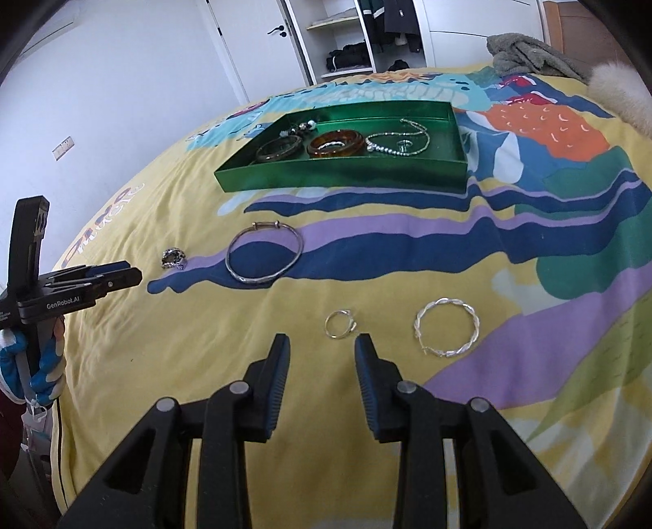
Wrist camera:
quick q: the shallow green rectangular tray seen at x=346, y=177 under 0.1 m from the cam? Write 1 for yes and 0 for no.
0
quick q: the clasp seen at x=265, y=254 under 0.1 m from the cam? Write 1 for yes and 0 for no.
0
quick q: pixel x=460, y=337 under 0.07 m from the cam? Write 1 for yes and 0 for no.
0
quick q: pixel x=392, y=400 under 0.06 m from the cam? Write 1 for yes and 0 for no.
0
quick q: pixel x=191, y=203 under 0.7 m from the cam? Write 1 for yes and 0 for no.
1
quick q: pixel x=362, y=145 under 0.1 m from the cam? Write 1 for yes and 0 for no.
0
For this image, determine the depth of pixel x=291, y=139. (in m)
0.355
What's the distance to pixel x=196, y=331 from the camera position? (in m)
0.180
